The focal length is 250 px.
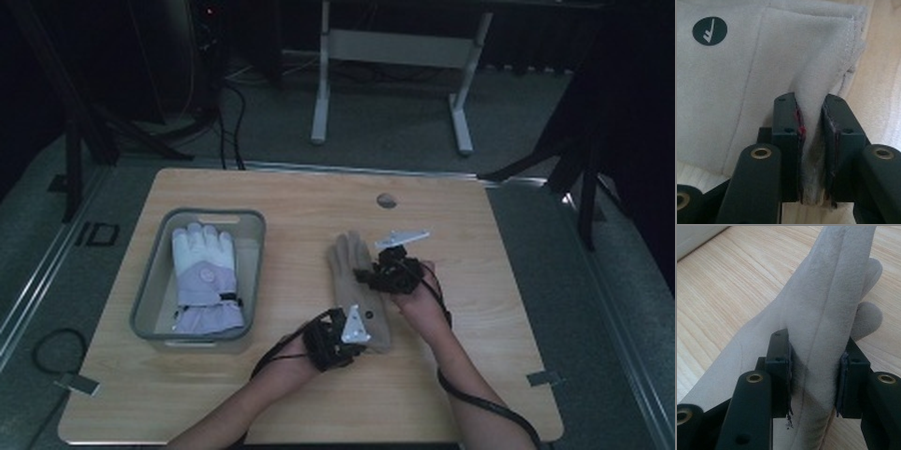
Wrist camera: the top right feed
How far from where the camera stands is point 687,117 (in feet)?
0.397

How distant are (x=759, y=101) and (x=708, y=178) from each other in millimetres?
41

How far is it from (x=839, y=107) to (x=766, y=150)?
0.111 ft

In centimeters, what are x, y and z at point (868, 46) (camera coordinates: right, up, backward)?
(4.4, 3.6, -13.7)

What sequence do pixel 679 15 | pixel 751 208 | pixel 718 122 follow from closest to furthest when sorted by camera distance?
1. pixel 751 208
2. pixel 718 122
3. pixel 679 15

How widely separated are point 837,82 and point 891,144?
3.9cm

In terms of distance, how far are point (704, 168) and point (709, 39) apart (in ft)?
0.233

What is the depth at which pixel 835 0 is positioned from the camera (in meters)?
0.152

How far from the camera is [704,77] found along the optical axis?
0.127 metres

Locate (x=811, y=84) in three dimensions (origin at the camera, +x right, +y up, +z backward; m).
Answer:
(0.010, 0.012, -0.106)

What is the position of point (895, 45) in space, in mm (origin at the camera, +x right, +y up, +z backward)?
(59, 37, -137)

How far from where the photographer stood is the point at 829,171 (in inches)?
3.25

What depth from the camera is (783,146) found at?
0.077m

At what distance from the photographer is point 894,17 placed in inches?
5.64

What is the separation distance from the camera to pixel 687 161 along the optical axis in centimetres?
11.0

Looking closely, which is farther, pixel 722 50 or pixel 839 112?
pixel 722 50

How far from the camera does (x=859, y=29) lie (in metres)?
0.129

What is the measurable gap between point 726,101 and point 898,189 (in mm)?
88

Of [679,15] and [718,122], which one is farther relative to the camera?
[679,15]

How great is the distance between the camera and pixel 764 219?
0.050 m

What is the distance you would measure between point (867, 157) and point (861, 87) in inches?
2.60

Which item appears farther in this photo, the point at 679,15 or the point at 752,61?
the point at 679,15

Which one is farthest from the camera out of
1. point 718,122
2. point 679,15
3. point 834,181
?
point 679,15
